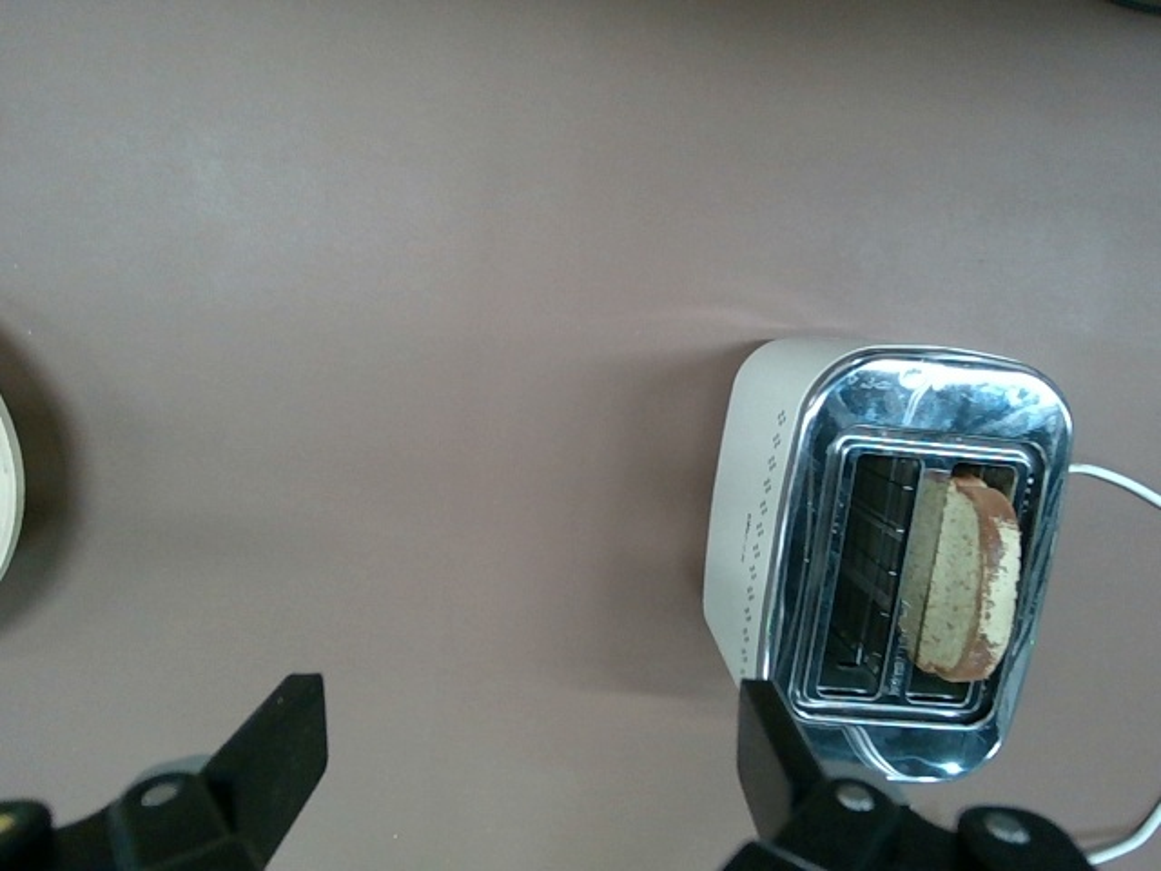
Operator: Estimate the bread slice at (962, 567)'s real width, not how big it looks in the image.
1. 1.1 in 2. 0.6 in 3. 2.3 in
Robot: 3. 2.3 in
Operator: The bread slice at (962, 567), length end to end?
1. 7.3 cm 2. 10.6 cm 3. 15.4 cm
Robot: 2. 10.6 cm
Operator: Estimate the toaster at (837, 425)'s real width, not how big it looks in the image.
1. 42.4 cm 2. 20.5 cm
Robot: 2. 20.5 cm
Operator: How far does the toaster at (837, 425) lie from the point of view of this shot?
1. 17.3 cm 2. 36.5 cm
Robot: 2. 36.5 cm
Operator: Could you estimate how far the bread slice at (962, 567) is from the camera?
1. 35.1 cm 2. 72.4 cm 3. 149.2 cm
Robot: 1. 35.1 cm
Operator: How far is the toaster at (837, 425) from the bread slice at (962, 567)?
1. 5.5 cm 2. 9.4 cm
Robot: 2. 9.4 cm
